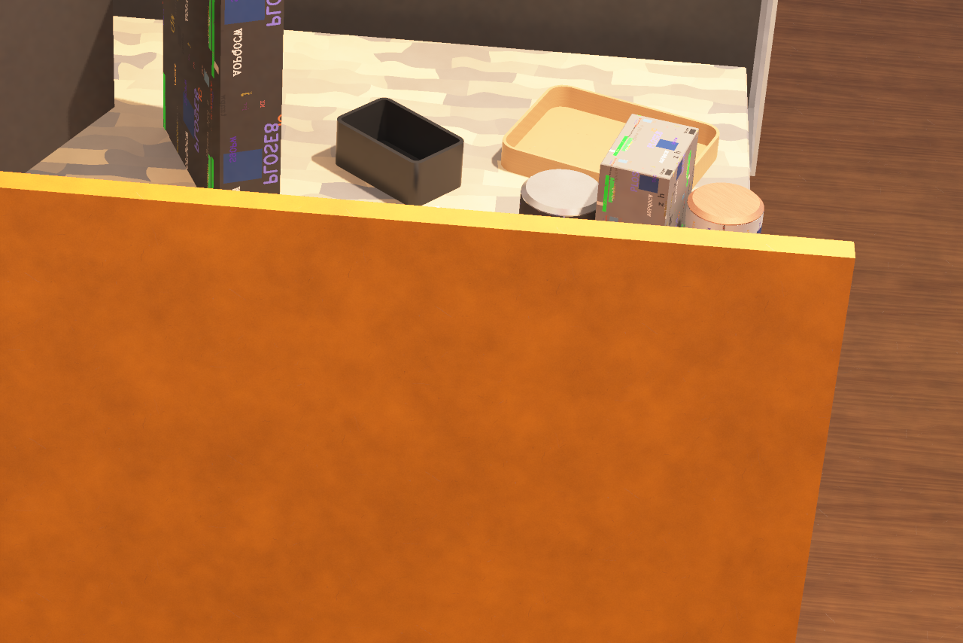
Input: What's the distance to the spot at x=566, y=7 from the camera position? A rough figure will do.
Output: about 10 feet
Input: What's the camera's distance to the tray seen at x=399, y=151? A rough figure will do.
Output: about 9 feet
Input: Range to the spot at x=211, y=53? A rough figure will do.
Output: about 8 feet
Input: I want to know how far the spot at x=417, y=179 is from the camera. A rough figure will do.
Output: about 9 feet
Input: The spot at x=457, y=178 — depth? A rough figure will do.
Output: about 9 feet
Input: What's the depth to the spot at x=617, y=90? A rough figure will do.
Output: about 9 feet
Input: How far from the camera would you say the spot at x=360, y=86 is? A rough figure will do.
Output: about 9 feet
Input: I'd like to know the distance between the spot at x=457, y=178 and the spot at x=211, y=53. A rough figure will do.
Output: about 1 foot
